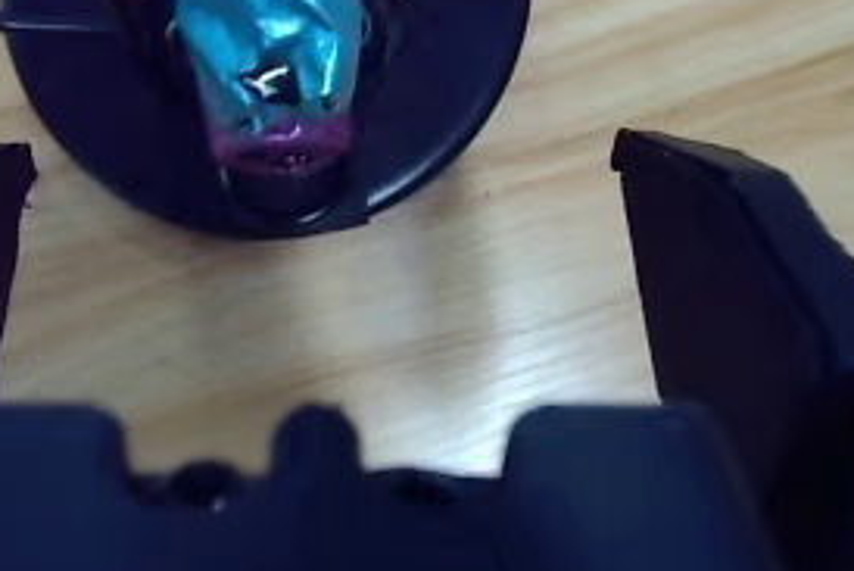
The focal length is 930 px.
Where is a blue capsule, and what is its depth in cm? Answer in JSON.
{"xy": [275, 48], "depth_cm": 14.1}
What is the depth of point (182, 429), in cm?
18.8
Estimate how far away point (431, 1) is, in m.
0.189
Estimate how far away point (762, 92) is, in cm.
19.4
